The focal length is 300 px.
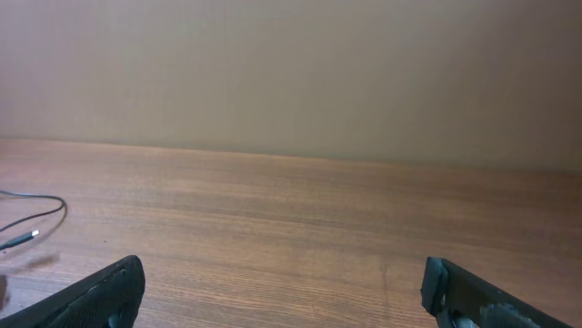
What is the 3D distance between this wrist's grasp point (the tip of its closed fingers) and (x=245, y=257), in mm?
282

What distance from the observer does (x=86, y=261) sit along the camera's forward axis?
0.35 m

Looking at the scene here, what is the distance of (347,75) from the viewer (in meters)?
0.56

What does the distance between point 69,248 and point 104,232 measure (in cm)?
4.1

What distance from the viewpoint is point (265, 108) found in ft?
2.02

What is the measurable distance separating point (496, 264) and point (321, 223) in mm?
219

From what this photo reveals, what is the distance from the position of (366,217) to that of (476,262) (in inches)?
5.67

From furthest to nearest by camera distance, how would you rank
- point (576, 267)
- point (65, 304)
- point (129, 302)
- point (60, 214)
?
1. point (60, 214)
2. point (576, 267)
3. point (129, 302)
4. point (65, 304)

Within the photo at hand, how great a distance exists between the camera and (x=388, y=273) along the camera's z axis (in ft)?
1.11

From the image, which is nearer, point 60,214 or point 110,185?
point 60,214

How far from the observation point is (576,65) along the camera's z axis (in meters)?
0.50

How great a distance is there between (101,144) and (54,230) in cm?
34.3

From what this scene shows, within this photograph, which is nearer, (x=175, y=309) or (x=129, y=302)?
(x=129, y=302)

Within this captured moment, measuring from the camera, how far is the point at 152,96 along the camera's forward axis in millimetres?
640

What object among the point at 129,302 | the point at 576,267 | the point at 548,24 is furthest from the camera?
the point at 548,24

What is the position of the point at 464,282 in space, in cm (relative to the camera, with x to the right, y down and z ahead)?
(4.6, 3.1, 7.6)

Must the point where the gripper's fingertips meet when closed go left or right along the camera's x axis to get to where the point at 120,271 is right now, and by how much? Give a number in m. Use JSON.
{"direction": "left", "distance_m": 0.046}

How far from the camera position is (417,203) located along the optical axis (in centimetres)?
47.0

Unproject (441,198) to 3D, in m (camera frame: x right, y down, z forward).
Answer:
(0.254, 0.057, 0.485)

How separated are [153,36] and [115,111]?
20.0cm

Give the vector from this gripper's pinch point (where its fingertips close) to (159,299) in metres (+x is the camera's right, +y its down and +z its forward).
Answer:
(-0.133, 0.106, 0.210)

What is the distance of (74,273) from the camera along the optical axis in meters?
0.33

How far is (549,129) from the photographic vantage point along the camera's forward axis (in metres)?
0.55

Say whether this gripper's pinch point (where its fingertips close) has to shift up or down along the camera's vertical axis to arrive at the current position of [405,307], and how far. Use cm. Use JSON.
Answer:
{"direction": "down", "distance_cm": 11.1}

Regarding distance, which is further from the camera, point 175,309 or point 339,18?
point 339,18

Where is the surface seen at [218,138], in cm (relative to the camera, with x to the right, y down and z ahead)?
(-15.5, -5.5, 66.0)

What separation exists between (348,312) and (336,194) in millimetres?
226
